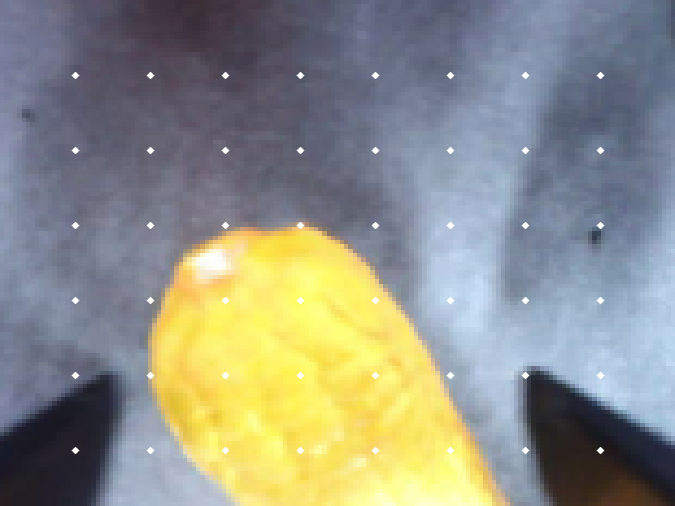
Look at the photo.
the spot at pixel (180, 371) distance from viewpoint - 0.104 m.
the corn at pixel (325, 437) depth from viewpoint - 0.103 m.
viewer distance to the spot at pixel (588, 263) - 0.161 m.
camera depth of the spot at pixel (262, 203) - 0.136 m.
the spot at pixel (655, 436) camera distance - 0.104 m.
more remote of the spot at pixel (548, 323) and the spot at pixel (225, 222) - The spot at pixel (548, 323).
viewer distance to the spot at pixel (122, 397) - 0.135 m.
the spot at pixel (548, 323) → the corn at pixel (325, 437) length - 0.077 m.
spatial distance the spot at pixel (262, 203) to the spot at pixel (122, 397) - 0.047 m.
